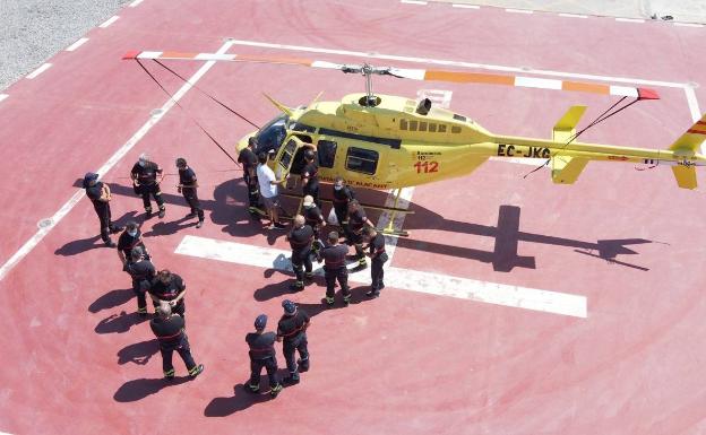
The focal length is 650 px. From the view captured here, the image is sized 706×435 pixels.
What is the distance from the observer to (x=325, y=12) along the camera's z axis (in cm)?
2366

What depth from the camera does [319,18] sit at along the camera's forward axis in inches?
917

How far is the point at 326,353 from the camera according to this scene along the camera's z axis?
1183cm

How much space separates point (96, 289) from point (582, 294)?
9.81 metres

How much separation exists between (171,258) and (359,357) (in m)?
4.88

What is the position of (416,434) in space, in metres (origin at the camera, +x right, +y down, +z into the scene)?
(1.04, 3.54, 10.54)

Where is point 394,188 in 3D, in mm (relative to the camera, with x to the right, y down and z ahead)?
(917, -653, 14367)

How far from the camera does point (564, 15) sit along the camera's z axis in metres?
23.4

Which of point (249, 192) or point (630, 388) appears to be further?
point (249, 192)

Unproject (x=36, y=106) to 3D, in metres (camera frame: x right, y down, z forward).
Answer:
(-9.27, -3.25, 18.97)

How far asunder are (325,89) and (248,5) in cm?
703

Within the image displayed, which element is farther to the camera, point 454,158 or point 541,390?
point 454,158

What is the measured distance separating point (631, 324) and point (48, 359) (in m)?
10.9

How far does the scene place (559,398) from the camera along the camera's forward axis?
36.1 ft

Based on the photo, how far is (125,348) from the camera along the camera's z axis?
12.0 metres

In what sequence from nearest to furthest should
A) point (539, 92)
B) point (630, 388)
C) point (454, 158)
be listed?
point (630, 388) → point (454, 158) → point (539, 92)

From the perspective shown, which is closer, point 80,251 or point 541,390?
point 541,390

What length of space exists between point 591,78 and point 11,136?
55.6 ft

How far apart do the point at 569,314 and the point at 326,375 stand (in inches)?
190

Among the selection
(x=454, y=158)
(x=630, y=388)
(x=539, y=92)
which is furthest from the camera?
(x=539, y=92)

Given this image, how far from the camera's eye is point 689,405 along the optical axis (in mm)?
10812

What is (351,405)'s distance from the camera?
11.0m

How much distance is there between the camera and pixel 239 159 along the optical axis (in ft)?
47.4
